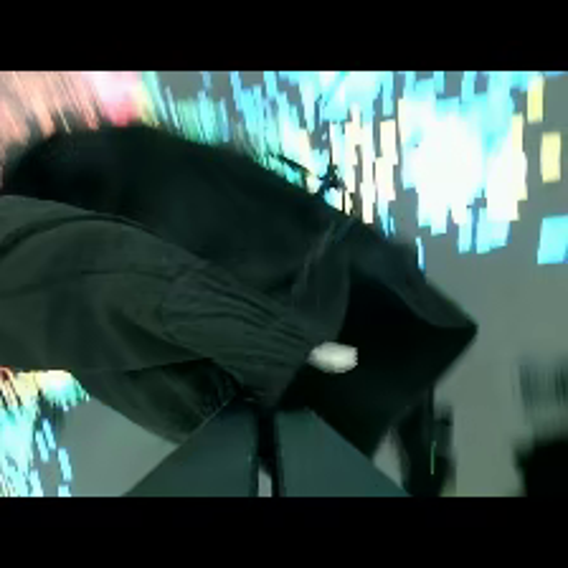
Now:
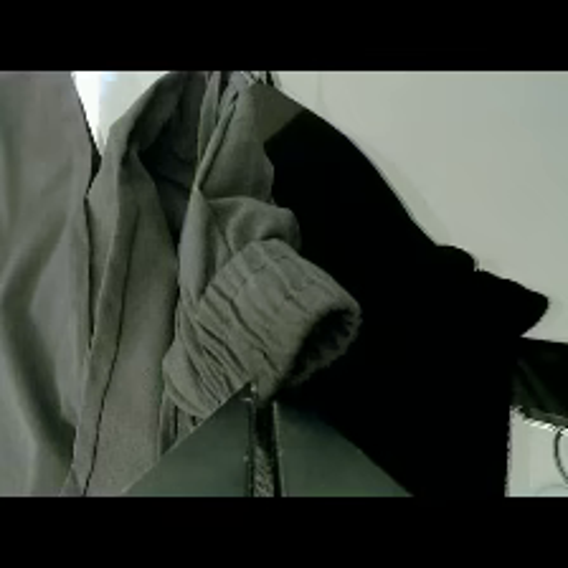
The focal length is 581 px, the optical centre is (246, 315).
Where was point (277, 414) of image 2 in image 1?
on the gripper
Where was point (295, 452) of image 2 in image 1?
on the gripper
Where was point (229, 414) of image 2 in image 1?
on the gripper
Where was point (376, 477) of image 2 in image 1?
on the gripper
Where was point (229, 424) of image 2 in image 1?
on the gripper
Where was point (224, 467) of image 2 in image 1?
on the gripper
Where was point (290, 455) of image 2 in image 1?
on the gripper
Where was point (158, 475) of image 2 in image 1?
on the gripper
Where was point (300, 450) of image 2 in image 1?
on the gripper
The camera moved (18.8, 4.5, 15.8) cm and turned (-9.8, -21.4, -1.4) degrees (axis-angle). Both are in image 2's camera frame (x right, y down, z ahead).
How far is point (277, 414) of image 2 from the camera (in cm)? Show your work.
Same point in image 1: it moves with the camera, so can't triangulate
Depth by eye ≈ 14.1 cm
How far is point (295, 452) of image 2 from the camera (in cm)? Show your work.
Same point in image 1: it moves with the camera, so can't triangulate
Depth by eye ≈ 12.2 cm
